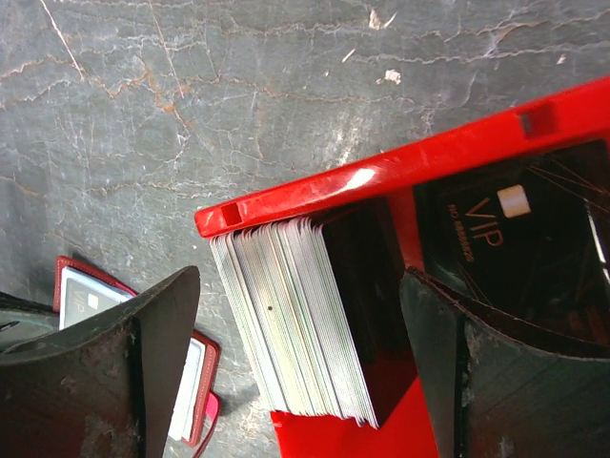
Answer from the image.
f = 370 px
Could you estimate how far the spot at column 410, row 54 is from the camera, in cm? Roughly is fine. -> 16 cm.
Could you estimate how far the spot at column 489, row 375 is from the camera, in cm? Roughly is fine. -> 8 cm.
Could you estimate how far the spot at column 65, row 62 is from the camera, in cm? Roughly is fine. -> 26 cm.
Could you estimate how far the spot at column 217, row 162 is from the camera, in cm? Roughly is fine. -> 22 cm.
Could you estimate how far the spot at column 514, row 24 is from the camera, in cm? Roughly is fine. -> 14 cm.
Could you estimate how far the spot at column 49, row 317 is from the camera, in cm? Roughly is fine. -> 31 cm.
